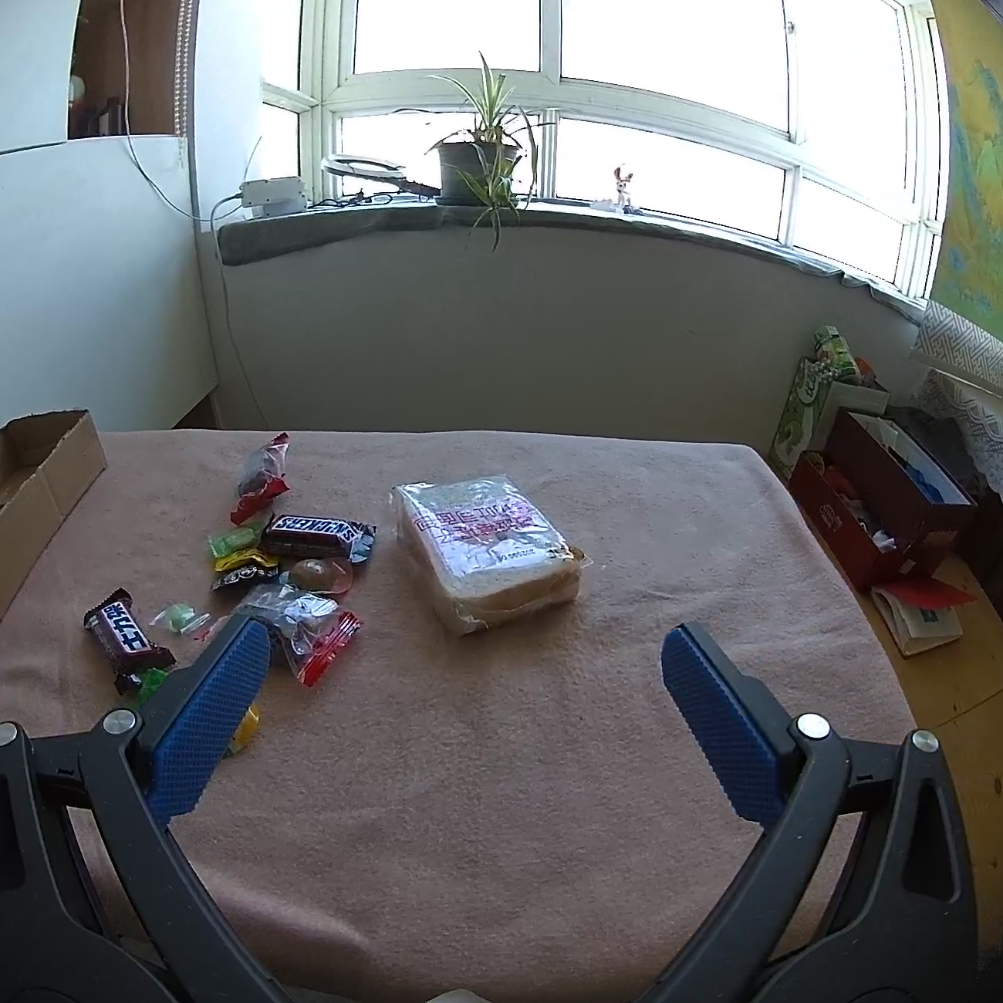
Input: Which is it in the photo: is the packed bread loaf to the left or to the right of the box at (812, 402)?
Output: Left
Input: For a robot that picked up the box at (812, 402), which way would it carry it to reach the pink cloth at (499, 812), left or right in the frame?
Output: Left
Input: With the gripper camera view in mind, would the packed bread loaf be narrower than 0.2 metres?
Output: Yes
Input: Is the box at (812, 402) down or up from the packed bread loaf as it appears in the image?
Output: Up
Input: In camera depth, does carrying the box at (812, 402) to the pink cloth at (499, 812) take it farther from the lens or closer to the lens?
Output: Closer
